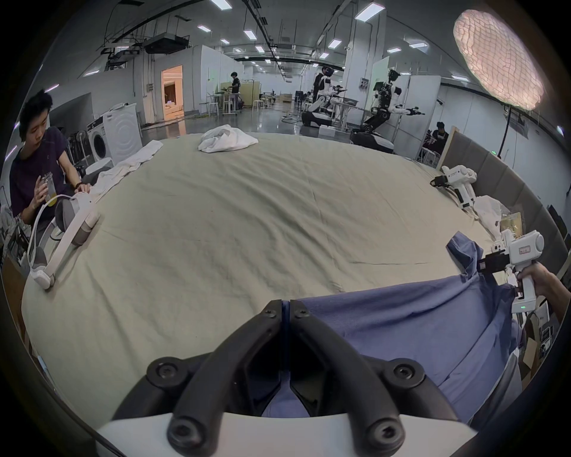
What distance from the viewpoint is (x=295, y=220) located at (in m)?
0.302

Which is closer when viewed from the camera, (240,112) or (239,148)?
(239,148)

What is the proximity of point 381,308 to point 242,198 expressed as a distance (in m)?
0.311

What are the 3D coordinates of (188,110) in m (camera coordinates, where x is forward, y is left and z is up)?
(4.647, 3.703, 4.478)

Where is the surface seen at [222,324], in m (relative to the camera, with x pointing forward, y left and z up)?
(0.166, 0.073, -0.111)

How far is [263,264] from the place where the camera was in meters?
0.231

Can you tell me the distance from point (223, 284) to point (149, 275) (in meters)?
0.123

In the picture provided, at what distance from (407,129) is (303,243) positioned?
11.359 feet

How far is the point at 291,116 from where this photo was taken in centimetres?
418.0

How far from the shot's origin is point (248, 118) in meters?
3.874

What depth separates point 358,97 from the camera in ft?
12.548

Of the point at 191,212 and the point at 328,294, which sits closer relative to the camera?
the point at 328,294

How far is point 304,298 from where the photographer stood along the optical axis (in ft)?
0.552

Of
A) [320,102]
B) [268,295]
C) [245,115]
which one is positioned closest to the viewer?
[268,295]

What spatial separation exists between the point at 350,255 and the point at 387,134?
4014 mm

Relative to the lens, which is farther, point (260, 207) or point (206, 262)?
point (260, 207)

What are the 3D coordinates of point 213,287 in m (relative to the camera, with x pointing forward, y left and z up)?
(0.198, 0.095, -0.076)

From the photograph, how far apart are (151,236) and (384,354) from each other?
39.4cm

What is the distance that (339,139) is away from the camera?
9.122 feet

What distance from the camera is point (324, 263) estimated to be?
240mm

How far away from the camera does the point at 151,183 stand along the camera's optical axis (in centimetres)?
37.2

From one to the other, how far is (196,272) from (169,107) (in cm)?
771.3

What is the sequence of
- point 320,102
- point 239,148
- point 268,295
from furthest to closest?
point 320,102
point 239,148
point 268,295
